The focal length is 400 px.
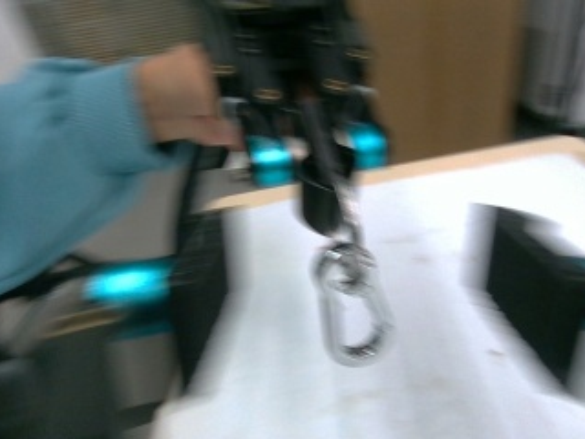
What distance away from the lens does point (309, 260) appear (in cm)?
43.6

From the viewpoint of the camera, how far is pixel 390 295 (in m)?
0.366

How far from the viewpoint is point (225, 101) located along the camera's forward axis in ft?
0.489

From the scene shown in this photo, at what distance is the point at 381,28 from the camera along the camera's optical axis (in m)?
1.694

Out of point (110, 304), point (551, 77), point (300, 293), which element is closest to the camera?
point (110, 304)

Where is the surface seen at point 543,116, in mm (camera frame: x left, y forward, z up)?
(-1346, 2037, 554)

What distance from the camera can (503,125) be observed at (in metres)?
1.966

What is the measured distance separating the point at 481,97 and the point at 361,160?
204.4 cm

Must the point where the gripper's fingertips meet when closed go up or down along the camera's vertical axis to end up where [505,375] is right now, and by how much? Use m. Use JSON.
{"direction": "down", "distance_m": 0.105}

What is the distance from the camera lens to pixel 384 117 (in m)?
1.926

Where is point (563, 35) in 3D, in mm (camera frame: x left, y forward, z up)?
(-1273, 1774, 863)

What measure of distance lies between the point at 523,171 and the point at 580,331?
52.3 cm

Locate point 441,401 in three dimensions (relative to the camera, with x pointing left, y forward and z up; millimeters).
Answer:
(-103, 268, -126)

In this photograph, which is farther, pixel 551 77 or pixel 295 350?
pixel 551 77

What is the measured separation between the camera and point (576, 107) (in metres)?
1.377

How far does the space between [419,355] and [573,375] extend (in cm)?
25.3

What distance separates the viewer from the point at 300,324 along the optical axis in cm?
35.7

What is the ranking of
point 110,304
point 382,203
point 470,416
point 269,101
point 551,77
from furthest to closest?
point 551,77 → point 382,203 → point 470,416 → point 269,101 → point 110,304

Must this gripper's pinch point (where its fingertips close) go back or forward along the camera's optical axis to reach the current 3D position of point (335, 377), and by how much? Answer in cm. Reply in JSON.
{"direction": "forward", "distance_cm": 19.0}

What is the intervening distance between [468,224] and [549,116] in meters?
2.019

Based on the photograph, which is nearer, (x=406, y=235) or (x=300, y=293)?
(x=300, y=293)

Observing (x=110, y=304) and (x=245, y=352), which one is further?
(x=245, y=352)

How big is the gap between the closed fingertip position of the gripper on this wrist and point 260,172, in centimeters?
4.1

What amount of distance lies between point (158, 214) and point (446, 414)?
2.335 m

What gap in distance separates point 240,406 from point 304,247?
20.0 centimetres

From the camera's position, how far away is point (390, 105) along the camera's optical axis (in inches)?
74.31

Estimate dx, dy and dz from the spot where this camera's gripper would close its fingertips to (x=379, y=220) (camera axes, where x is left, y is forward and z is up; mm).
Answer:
(-90, 364, 5)
